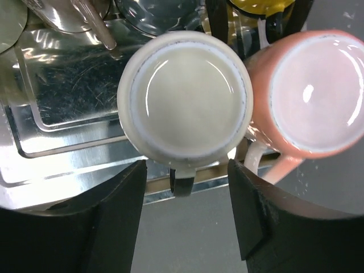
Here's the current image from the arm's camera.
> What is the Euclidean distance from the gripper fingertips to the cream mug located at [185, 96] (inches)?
2 in
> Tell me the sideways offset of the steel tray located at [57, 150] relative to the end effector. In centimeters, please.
12 cm to the left
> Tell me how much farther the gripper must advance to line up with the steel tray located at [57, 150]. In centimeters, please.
4 cm
